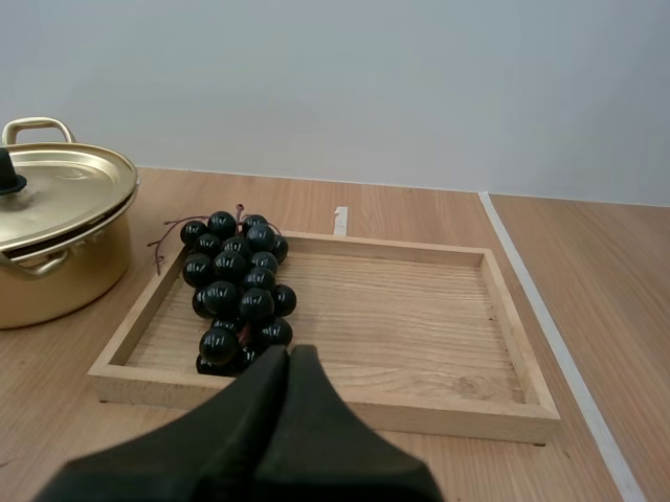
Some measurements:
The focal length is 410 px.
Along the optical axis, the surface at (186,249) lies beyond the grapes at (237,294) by 8.9 cm.
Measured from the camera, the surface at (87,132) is 46.4 cm away.
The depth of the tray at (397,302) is 30.7 cm.
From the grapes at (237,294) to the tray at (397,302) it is 12.6 cm.
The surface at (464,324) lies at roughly 29.3 cm from the camera.
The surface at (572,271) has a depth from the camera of 36.6 cm.
